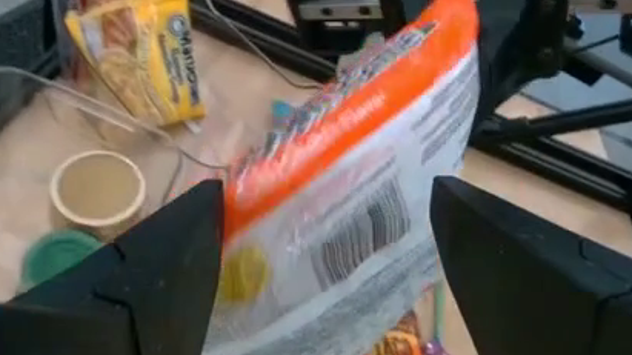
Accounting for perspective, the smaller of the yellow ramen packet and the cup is the cup.
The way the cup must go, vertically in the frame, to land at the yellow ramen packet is up.
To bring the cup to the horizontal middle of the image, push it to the right.
